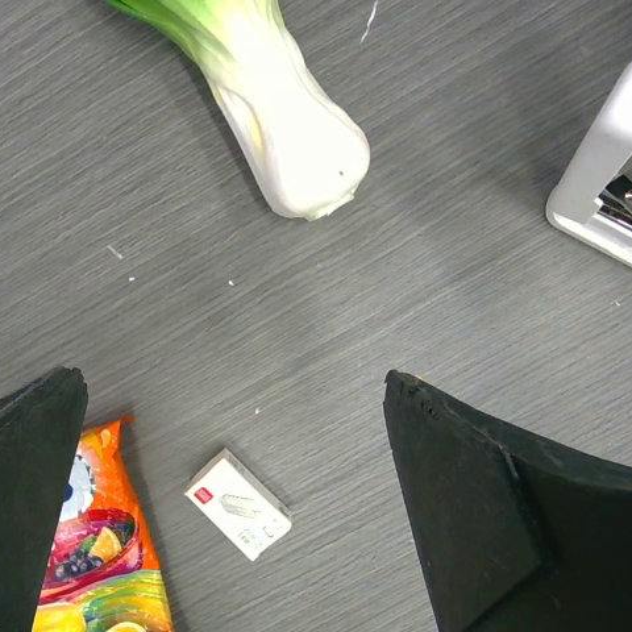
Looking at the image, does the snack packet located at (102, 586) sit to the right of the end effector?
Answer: No
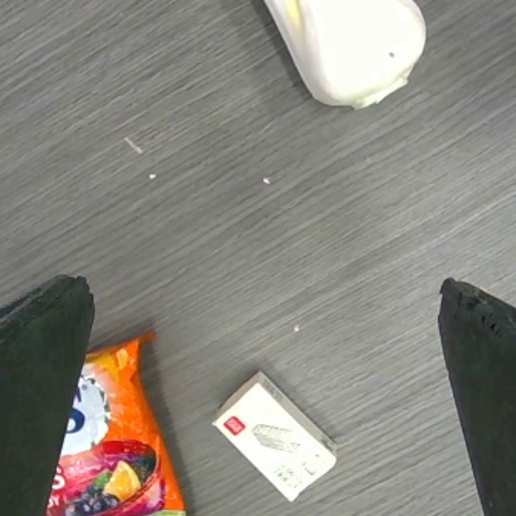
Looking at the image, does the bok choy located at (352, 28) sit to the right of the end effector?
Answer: Yes
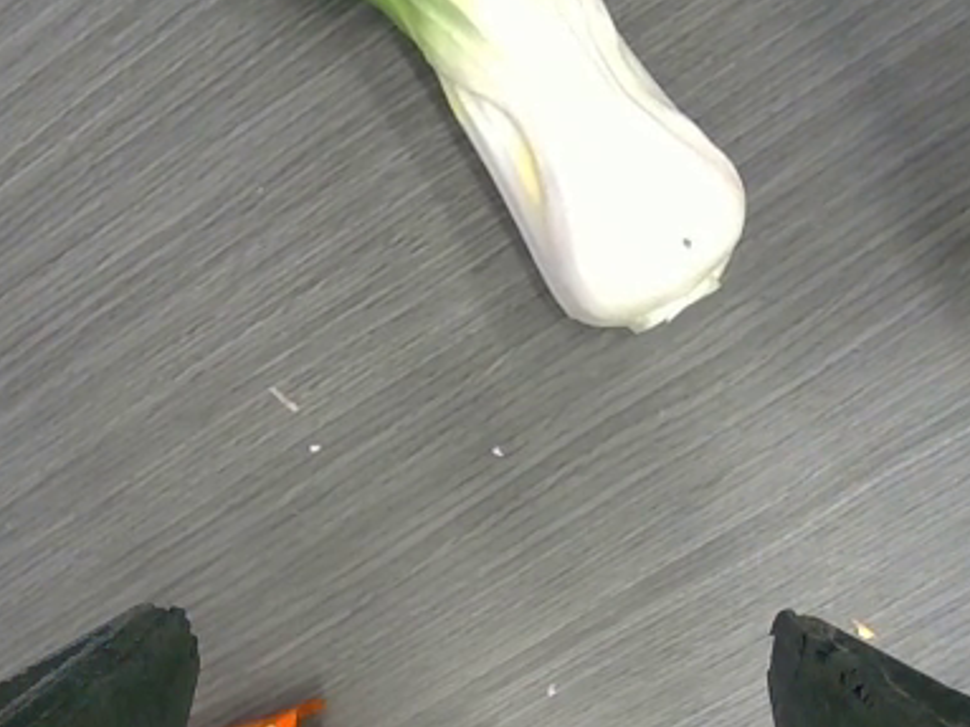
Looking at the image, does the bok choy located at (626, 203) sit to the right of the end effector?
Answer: Yes
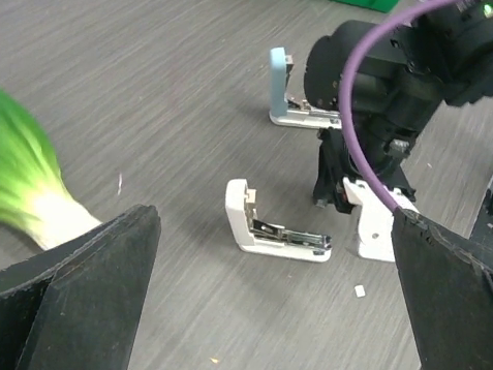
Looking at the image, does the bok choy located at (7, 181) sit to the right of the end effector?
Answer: No
